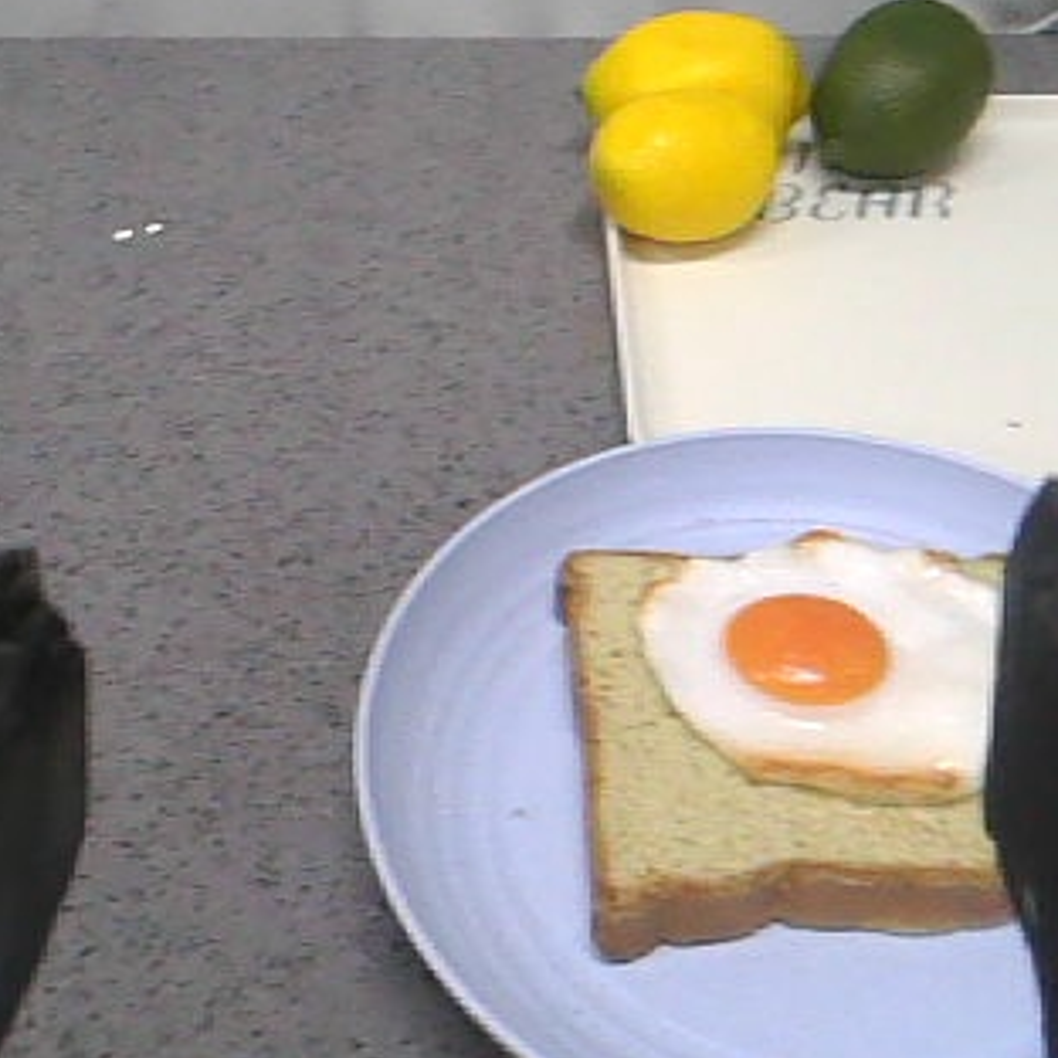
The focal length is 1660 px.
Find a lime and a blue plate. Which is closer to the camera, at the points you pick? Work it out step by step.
Lime: pixel (907, 72), depth: about 64.4 cm
Blue plate: pixel (788, 1056), depth: about 35.7 cm
Compare the depths: 35.7 < 64.4
Closer: blue plate
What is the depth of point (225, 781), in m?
0.42
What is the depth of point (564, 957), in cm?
37.2
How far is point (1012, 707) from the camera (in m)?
0.11
